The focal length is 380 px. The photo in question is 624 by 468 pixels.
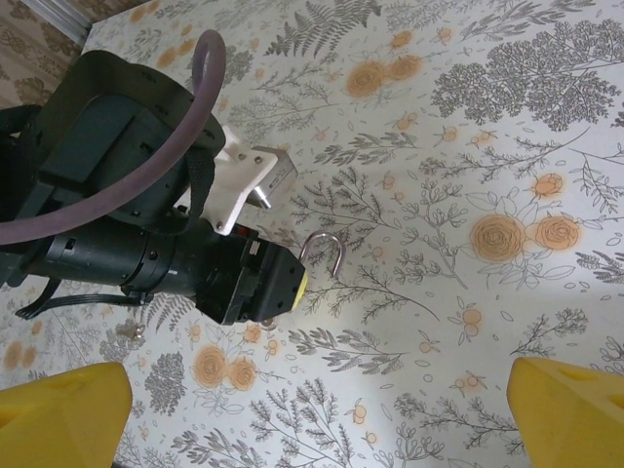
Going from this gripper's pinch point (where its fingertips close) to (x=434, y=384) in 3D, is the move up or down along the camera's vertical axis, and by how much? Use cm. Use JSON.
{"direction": "down", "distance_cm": 7.8}

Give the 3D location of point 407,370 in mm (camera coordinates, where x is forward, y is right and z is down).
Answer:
(298, 72, 107)

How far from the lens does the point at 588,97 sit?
0.302 metres

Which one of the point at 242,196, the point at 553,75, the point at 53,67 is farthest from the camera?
the point at 53,67

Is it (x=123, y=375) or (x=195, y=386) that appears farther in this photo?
(x=195, y=386)

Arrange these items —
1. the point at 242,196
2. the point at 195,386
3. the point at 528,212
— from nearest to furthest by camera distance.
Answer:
the point at 242,196
the point at 528,212
the point at 195,386

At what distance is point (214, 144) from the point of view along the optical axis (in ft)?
0.621

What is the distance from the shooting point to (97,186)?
0.176 metres

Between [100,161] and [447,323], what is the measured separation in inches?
10.12

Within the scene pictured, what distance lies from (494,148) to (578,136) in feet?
0.198

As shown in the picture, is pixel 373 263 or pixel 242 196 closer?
pixel 242 196

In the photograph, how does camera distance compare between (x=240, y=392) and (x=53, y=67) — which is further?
(x=53, y=67)

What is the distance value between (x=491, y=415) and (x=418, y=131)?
0.246 m

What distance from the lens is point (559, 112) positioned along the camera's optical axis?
0.308 metres

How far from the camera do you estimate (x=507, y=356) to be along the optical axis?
0.888 feet

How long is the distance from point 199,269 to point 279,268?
0.191 feet

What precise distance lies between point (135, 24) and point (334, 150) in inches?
21.40

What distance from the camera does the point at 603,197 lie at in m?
0.275

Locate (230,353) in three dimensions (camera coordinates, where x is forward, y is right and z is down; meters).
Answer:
(0.375, -0.083, 0.118)

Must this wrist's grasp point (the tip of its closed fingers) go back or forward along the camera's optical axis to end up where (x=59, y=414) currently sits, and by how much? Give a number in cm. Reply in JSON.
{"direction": "back", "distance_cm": 2.4}

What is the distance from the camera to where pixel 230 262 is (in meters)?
0.260

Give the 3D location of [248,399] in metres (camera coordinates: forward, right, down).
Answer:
(0.350, -0.062, 0.153)

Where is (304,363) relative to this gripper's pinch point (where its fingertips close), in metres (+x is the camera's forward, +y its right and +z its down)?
(0.244, -0.010, 0.079)

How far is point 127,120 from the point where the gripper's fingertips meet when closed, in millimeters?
135

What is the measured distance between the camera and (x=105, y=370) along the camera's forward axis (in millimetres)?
85

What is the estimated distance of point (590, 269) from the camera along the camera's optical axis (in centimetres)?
26.5

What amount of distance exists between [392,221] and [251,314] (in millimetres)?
150
